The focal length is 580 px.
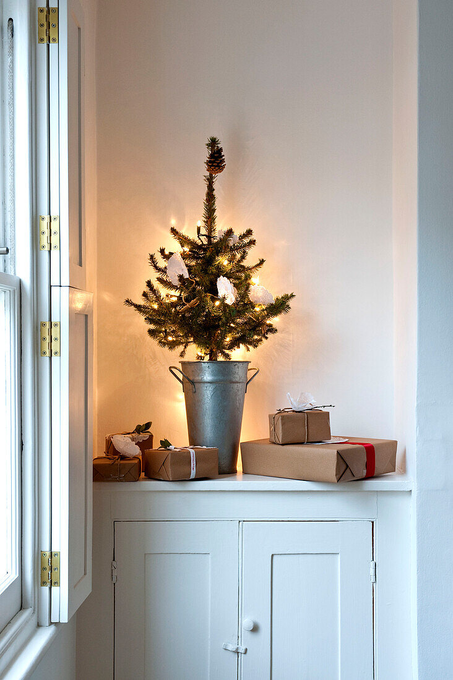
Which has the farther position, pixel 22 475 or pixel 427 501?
pixel 427 501

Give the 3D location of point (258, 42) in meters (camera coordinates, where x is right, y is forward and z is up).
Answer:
(0.12, 2.16, 1.10)

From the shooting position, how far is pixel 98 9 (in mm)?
2148

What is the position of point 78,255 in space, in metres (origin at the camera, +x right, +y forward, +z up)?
(-0.40, 1.57, 0.23)

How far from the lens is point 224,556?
1.80 metres

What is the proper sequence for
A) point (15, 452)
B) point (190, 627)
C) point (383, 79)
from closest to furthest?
point (15, 452) < point (190, 627) < point (383, 79)

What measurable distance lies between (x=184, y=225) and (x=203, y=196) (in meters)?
0.13

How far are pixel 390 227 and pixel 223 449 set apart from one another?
40.0 inches

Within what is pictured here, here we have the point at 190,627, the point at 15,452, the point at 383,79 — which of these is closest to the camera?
the point at 15,452

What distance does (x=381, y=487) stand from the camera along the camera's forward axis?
5.95 feet

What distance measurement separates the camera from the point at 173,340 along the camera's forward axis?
191cm

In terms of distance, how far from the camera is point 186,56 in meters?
2.15

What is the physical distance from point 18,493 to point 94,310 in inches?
34.3

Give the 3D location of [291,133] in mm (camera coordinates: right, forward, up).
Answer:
(241, 2158, 764)

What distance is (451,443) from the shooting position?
1.83 metres

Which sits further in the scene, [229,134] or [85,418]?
[229,134]

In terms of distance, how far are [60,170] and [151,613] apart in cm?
132

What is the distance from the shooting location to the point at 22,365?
141cm

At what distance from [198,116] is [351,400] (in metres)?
1.19

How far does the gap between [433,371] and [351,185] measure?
76 centimetres

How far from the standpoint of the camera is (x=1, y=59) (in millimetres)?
1380

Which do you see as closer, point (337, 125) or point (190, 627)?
point (190, 627)

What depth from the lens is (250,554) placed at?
180cm
